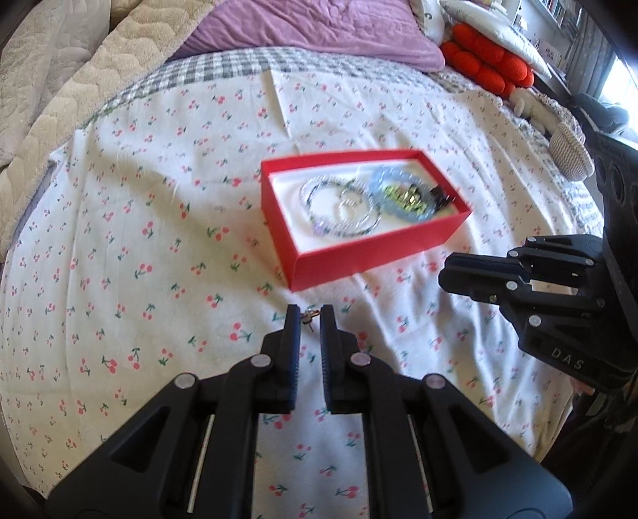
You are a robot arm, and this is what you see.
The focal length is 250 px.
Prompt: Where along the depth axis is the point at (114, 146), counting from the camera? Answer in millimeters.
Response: approx. 219 millimeters

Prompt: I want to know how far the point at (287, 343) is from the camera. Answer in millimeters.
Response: approx. 87 millimeters

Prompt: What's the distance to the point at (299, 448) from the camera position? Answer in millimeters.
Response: approx. 129 millimeters

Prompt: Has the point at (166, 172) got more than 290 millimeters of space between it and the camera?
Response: no

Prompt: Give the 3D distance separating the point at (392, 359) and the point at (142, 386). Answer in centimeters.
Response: approx. 19.6 centimeters

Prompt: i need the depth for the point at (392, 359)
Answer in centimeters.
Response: approx. 17.3 centimeters

